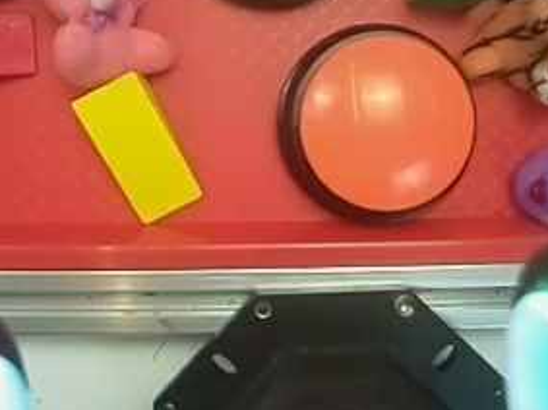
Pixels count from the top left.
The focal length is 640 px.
To put the yellow wedge block near <134, 147> at the image centre by turning the camera, should the camera turn right or left? left
Which side border of the image, right or left, has more space between it and the pink plush rabbit? right
Between the pink plush rabbit and the image centre, which has the larger pixel x-coordinate, the centre or the object? the centre
If an object sitting exactly at the photo's centre swapped places with the yellow wedge block near <134, 147>, which way would that object move, left or right? left
